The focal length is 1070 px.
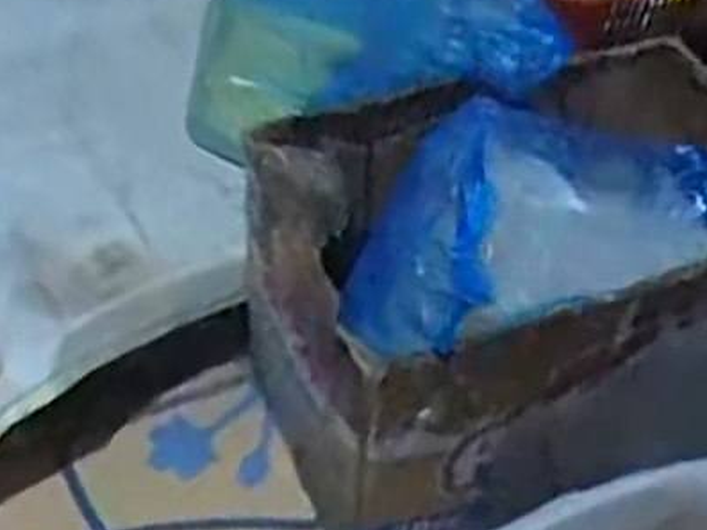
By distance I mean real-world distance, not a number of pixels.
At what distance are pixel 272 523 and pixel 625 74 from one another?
0.424m

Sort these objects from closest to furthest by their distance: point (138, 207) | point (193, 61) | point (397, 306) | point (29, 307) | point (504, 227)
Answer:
point (397, 306)
point (504, 227)
point (29, 307)
point (138, 207)
point (193, 61)

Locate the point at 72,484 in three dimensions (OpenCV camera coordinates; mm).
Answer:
(-204, 159, 778)

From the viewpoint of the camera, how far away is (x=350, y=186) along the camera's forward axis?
2.320ft

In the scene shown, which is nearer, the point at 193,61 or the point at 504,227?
the point at 504,227

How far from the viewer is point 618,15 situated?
92.6cm

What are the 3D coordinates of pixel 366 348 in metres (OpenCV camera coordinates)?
(0.007, 0.044, 0.565)

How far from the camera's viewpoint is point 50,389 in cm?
72.5

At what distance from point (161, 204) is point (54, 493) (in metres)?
0.229

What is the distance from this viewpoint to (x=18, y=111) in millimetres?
942

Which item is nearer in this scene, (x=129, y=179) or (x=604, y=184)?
(x=604, y=184)

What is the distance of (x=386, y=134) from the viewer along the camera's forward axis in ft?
2.367

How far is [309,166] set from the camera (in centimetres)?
69.8

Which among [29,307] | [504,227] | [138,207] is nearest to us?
[504,227]

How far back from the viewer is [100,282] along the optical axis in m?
0.747

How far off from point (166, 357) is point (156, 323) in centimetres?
10.0

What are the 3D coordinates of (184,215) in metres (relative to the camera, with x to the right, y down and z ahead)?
(-0.130, -0.038, 0.824)

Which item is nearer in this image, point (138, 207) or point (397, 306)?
point (397, 306)

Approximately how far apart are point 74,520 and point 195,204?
25.0 cm

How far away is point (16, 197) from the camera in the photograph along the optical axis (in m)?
0.864

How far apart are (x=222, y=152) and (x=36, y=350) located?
22.6cm

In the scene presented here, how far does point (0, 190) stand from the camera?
87.1 centimetres

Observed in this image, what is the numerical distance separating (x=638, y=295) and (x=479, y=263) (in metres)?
0.095
